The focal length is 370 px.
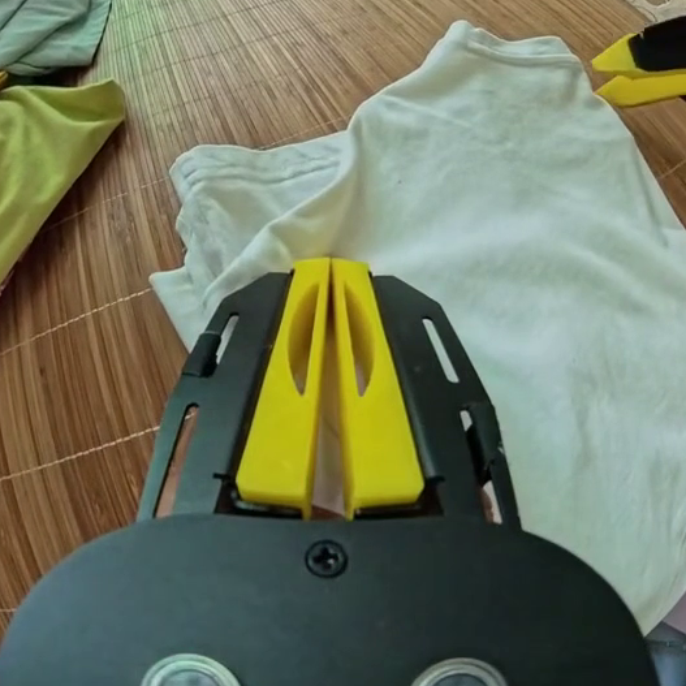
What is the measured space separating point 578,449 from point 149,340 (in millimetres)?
275

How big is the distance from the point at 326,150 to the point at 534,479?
24.9 cm

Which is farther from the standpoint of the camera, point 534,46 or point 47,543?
point 534,46

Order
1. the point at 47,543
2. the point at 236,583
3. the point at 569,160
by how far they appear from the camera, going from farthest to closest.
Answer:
the point at 569,160
the point at 47,543
the point at 236,583

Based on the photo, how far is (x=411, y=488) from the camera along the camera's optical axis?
0.069 metres

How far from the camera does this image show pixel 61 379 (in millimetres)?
211

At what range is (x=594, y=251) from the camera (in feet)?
0.766

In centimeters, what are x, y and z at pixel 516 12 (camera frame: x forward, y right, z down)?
(36.0, 26.5, -46.7)

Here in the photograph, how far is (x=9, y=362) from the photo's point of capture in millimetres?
209

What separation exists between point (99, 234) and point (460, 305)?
0.264 metres

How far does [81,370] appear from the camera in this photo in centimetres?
21.4

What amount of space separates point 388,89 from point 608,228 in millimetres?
210

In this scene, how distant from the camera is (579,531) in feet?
0.591

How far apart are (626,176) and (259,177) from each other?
32.3 centimetres

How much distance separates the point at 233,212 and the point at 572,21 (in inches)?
25.21

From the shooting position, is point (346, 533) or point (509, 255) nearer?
point (346, 533)

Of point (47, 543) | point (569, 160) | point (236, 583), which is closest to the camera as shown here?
point (236, 583)

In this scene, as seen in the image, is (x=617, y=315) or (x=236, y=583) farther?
(x=617, y=315)

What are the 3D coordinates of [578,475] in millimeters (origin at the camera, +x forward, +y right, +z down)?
(188, 137, 83)

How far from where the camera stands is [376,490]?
0.226ft

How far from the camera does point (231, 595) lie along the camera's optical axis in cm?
4.8

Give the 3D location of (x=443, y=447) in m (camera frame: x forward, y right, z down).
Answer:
(0.075, 0.021, 0.022)

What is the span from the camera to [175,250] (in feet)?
0.782
